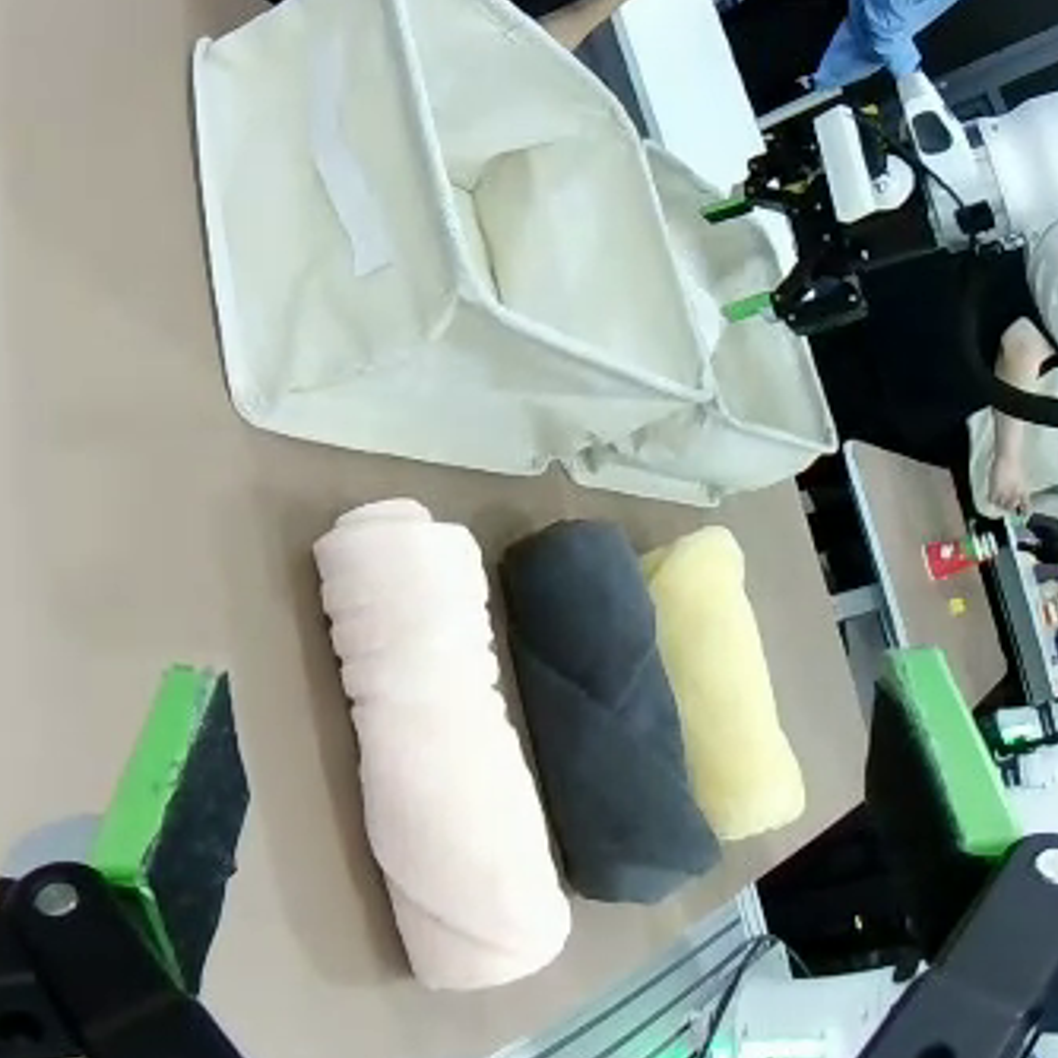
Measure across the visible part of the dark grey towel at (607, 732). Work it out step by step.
Real span: about 20.9 cm
Endpoints: (549, 527), (654, 899)
Apparent span = sqrt((654 - 549)^2 + (899 - 527)^2) = 387 px
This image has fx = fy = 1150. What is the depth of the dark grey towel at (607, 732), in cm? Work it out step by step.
Depth = focal length * real span / apparent span = 1150 * 20.9 / 387 = 62.1 cm
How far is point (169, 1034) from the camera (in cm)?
7.8
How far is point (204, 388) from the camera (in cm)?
49.4
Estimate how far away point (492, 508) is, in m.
0.669
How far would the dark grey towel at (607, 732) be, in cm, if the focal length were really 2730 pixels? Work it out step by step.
Depth = focal length * real span / apparent span = 2730 * 20.9 / 387 = 147.4 cm
